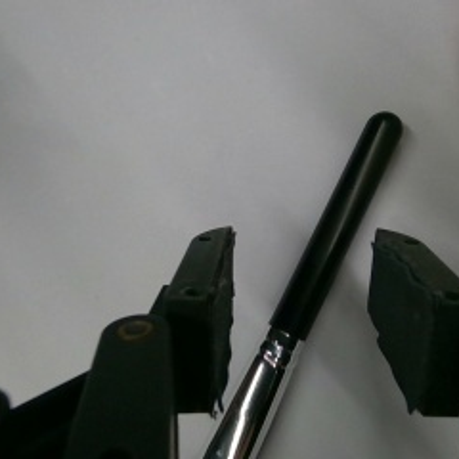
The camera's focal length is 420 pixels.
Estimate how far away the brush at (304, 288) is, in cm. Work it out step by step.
True span ~ 1.2 cm
Endpoints: (288, 281), (325, 298)
Apparent span = sqrt((325 - 288)**2 + (298 - 281)**2) = 41 px
Distance = focal length * true span / apparent span = 420 * 1.2 / 41 = 12.3 cm
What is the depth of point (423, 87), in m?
0.14
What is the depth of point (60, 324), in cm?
14.7
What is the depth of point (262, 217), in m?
0.14
